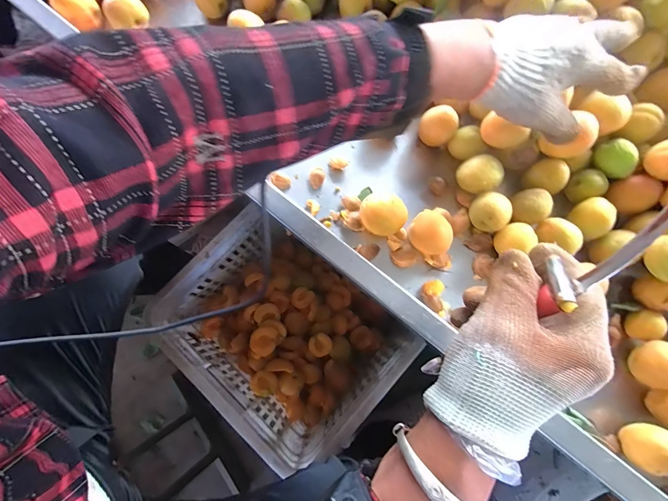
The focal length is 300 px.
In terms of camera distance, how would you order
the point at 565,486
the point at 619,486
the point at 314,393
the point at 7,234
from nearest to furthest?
the point at 7,234, the point at 619,486, the point at 565,486, the point at 314,393

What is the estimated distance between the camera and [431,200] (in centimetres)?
39.7

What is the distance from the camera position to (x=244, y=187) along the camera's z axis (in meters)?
0.186

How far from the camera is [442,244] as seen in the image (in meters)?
0.344

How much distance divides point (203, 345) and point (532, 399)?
524mm

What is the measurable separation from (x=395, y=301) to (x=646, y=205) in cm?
31.1

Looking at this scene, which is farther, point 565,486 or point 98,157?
point 565,486

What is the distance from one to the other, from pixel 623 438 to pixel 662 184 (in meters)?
0.276

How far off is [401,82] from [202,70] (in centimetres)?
12.5

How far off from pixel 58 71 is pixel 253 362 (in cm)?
52.4

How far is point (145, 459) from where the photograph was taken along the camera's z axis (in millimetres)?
680

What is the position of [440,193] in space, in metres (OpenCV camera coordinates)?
(0.134, -0.071, 0.387)

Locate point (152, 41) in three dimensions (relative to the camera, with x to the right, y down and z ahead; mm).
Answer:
(-89, -102, 148)

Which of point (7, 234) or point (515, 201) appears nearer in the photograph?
point (7, 234)

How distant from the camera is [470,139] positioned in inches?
14.40

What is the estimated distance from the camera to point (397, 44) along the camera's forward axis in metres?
0.192

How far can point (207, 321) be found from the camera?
0.598m

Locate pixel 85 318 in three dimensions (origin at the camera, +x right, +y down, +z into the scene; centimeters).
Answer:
(-28.3, 7.8, 34.2)

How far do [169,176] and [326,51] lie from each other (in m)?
0.115

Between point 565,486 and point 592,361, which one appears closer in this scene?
point 592,361

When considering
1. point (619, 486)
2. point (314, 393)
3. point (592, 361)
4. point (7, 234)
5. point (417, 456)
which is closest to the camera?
point (7, 234)

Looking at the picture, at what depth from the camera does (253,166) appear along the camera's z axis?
186 millimetres

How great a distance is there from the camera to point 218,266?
1.786 ft
